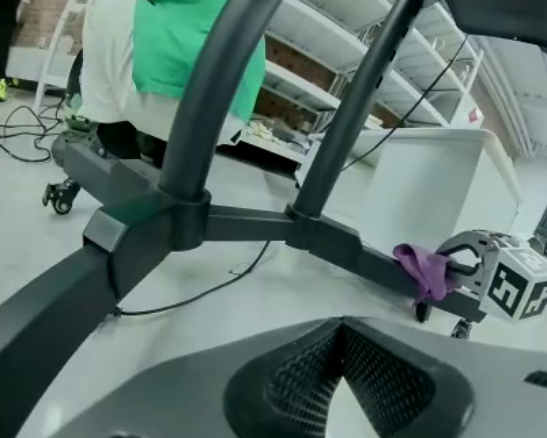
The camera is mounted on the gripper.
The spot at x=370, y=361 closer than 30 mm to the lens?
A. No B. Yes
-> A. No
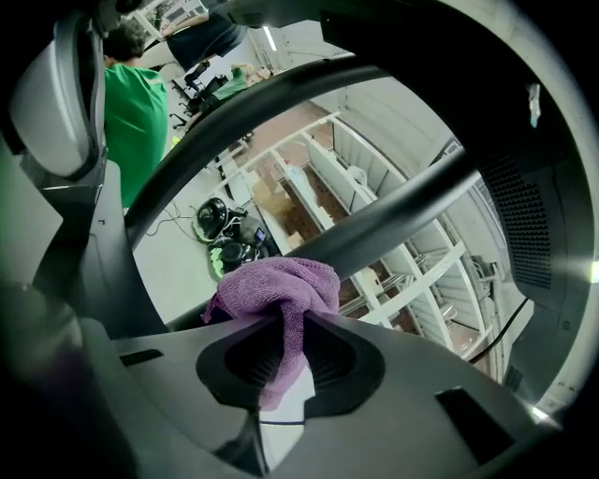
The spot at x=181, y=137 closer than 1000 mm to the lens?
A. Yes B. No
-> B. No
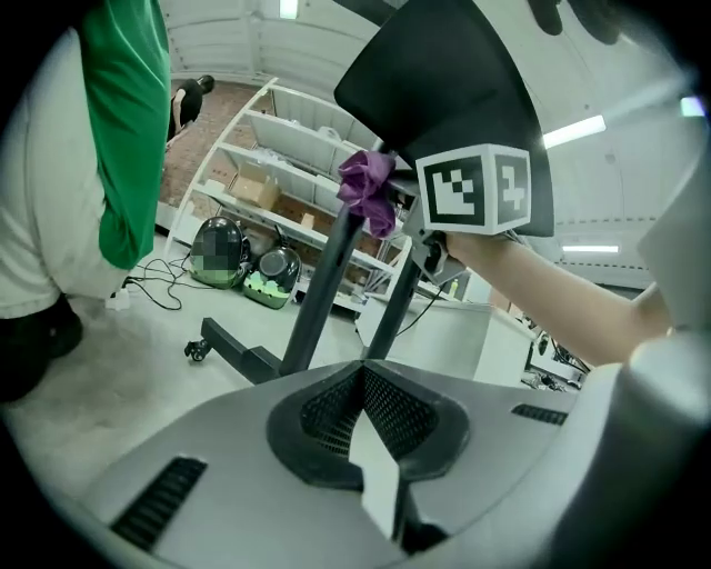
The spot at x=304, y=317 closer than 450 mm to the lens?
A. No B. Yes
-> B. Yes
